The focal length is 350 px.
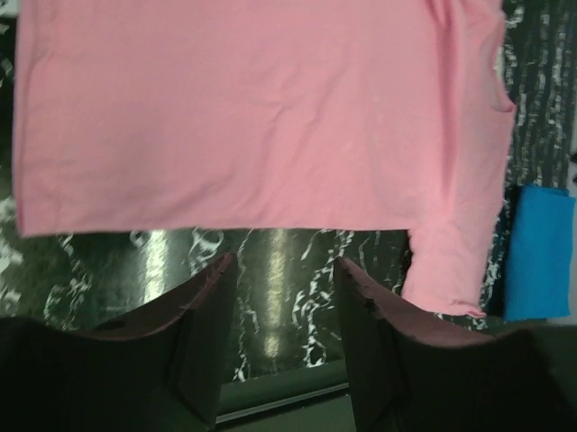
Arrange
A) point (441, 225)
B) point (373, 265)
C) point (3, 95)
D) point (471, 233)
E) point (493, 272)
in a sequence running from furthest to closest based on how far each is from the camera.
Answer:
1. point (493, 272)
2. point (471, 233)
3. point (441, 225)
4. point (373, 265)
5. point (3, 95)

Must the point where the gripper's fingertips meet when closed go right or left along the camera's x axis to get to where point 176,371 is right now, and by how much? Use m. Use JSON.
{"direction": "left", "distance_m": 0.022}

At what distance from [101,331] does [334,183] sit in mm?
318

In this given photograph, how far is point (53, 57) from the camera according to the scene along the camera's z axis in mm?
234

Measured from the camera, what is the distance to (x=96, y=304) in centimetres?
26.0

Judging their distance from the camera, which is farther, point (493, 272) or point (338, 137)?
point (493, 272)

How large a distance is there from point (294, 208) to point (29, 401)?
0.31 meters

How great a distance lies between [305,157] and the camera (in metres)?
0.35

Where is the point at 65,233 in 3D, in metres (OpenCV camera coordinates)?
(-0.159, 0.010, 0.246)

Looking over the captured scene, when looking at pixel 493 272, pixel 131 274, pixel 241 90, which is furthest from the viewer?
pixel 493 272

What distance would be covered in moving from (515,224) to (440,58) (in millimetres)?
305

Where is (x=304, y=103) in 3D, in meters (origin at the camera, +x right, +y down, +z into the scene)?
(0.014, -0.112, 0.342)

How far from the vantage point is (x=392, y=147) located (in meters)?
0.41

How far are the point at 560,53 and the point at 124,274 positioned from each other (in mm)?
780

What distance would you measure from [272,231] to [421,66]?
0.924 feet

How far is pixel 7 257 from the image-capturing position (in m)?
0.23

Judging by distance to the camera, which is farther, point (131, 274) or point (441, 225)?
point (441, 225)

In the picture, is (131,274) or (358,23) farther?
(358,23)

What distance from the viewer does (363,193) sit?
392mm

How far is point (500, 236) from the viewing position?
0.56 meters

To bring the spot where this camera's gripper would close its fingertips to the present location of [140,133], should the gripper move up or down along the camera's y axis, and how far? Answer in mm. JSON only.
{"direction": "up", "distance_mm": 85}

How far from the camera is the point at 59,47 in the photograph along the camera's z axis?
0.771 ft

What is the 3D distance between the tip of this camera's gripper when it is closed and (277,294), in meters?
0.20

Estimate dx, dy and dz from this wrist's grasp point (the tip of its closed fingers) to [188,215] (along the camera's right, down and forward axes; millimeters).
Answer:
(-82, -22, 142)

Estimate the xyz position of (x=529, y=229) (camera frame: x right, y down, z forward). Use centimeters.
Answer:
(39.3, 1.6, 57.0)

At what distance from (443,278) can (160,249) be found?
381mm

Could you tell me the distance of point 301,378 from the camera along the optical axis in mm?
370
